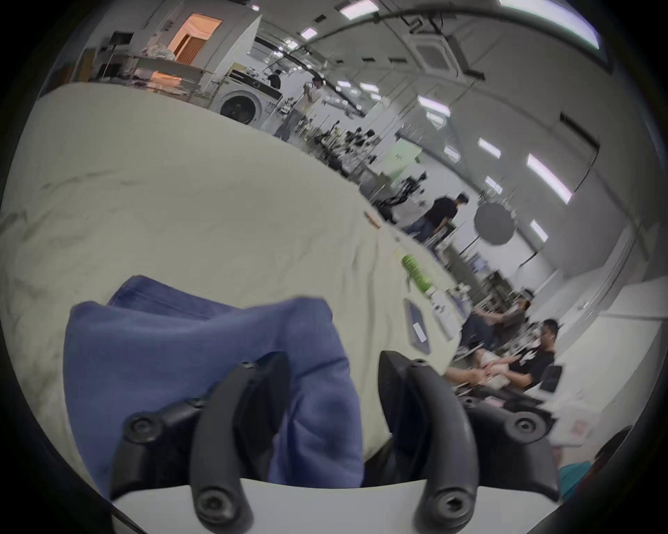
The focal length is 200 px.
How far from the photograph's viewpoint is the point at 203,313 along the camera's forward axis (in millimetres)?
150

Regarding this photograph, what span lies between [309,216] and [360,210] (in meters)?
0.46

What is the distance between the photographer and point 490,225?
2673mm

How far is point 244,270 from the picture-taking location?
0.22 metres

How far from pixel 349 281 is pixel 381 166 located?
5978mm

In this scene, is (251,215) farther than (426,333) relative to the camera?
No

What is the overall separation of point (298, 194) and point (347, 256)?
0.714 feet

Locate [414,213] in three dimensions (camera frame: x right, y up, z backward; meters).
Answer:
(2.005, 1.345, -4.602)

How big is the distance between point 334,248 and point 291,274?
0.557 ft

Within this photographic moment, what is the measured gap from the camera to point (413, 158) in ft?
15.20

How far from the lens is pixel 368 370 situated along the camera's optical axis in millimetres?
248

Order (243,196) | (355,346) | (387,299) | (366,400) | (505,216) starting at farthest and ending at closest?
1. (505,216)
2. (387,299)
3. (243,196)
4. (355,346)
5. (366,400)

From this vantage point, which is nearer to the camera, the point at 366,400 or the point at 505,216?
the point at 366,400

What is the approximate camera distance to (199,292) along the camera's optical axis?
6.46 inches

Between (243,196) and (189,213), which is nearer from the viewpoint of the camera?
(189,213)

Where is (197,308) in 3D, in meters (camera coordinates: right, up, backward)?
(-0.124, -0.037, -0.149)

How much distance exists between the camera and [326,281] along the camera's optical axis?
32.3cm

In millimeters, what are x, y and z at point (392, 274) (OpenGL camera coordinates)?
(171, -22, -564)

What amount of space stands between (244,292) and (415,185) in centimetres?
470.3

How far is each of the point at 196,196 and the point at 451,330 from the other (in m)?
0.76

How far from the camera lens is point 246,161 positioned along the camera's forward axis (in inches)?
16.90

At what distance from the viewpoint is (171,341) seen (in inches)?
4.39

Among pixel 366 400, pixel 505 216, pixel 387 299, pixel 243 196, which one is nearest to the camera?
pixel 366 400
